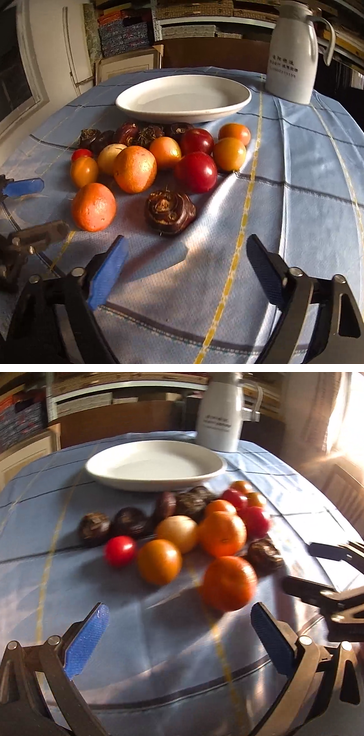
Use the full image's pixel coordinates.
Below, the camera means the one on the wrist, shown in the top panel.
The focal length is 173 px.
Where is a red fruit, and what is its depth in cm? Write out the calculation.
Pixel: (196, 172)
Edges: (182, 157), (212, 187)
Size in the image = sqrt((212 - 182)^2 + (187 - 157)^2) = 42 px
Physical size ≈ 4.0 cm
Depth = focal length * physical size / size in the image = 173 * 4.0 / 42 = 16.5 cm
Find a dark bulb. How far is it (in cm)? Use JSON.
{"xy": [170, 211], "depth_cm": 13.7}
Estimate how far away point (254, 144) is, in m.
0.219
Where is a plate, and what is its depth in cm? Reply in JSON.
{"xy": [184, 96], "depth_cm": 32.7}
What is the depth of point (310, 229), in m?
0.134
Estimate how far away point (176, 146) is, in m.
0.178
